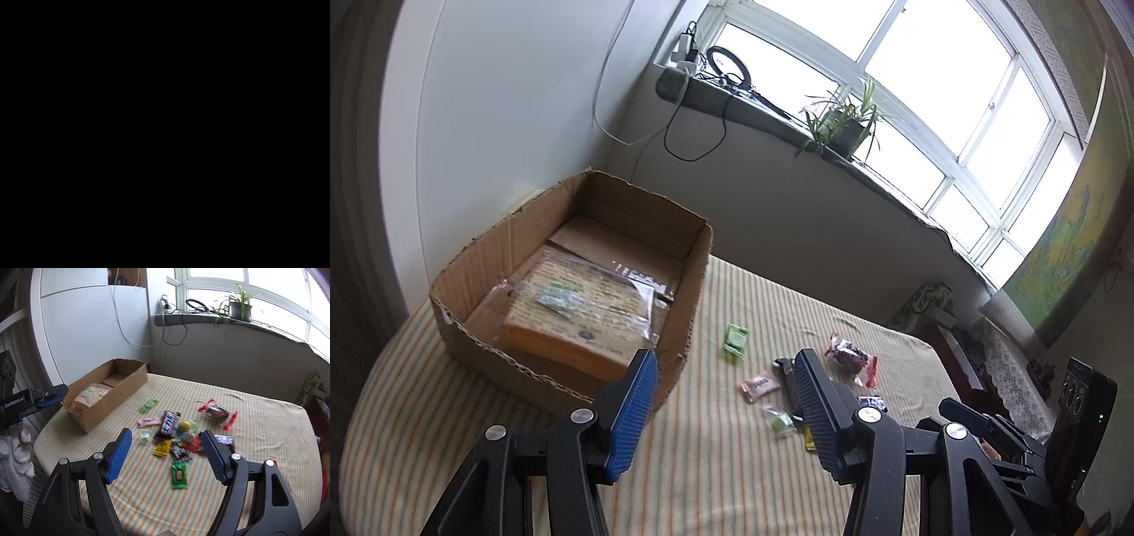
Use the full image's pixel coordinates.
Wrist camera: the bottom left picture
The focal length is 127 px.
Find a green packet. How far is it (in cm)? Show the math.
Pixel: (148, 405)
Endpoints: (140, 413), (155, 399)
Apparent size = √((155 − 140)² + (413 − 399)²) = 21 px
Actual size ≈ 5.3 cm
Distance = focal length × actual size ÷ apparent size = 127 × 5.3 ÷ 21 = 32.1 cm
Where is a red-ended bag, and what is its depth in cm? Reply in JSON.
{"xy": [217, 413], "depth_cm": 25.4}
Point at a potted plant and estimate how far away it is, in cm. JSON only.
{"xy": [240, 308], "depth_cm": 45.7}
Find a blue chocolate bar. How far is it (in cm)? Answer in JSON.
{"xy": [168, 425], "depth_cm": 24.9}
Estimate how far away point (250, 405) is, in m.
0.29
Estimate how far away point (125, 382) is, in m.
0.31
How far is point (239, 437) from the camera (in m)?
0.23
